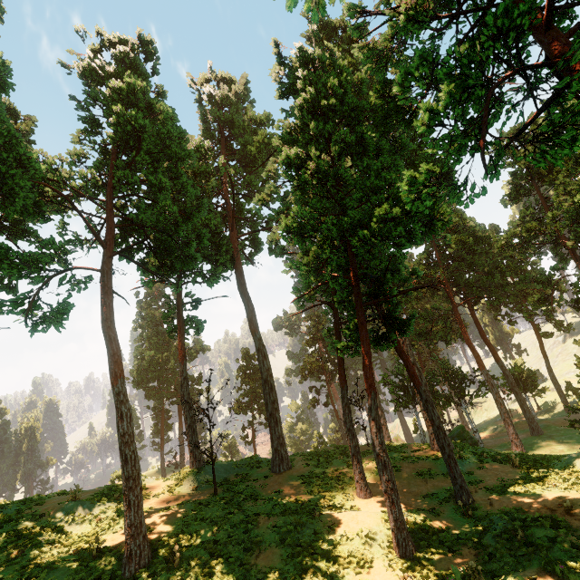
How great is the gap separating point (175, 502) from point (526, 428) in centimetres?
4376

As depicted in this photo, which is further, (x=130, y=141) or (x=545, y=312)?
(x=545, y=312)

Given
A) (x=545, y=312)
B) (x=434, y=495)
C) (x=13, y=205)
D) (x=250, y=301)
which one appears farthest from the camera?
(x=545, y=312)

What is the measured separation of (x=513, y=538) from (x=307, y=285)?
15.1 m

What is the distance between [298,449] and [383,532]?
2325 inches

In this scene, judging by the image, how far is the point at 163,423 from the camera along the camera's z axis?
56.8 m

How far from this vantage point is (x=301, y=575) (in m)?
11.0

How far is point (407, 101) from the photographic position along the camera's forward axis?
873cm

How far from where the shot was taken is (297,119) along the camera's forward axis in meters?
14.8

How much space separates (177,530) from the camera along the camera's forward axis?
45.4ft

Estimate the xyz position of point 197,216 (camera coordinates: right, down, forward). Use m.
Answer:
(-5.56, -4.42, 17.36)

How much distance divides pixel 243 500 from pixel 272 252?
21.7m

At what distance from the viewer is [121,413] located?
13.0 meters

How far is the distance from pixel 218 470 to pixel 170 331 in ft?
40.1

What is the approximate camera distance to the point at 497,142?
26.5ft

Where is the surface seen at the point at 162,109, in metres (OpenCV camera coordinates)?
(-6.53, -9.28, 14.88)

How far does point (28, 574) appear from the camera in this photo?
1134cm

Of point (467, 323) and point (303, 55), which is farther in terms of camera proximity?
point (467, 323)

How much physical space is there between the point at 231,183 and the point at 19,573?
24457mm

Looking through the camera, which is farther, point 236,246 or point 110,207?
point 236,246

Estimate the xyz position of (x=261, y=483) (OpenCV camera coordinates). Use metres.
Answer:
(-1.94, 13.16, 19.72)

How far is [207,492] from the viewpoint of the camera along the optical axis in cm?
1859

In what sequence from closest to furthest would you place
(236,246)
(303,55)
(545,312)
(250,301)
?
(303,55), (250,301), (236,246), (545,312)
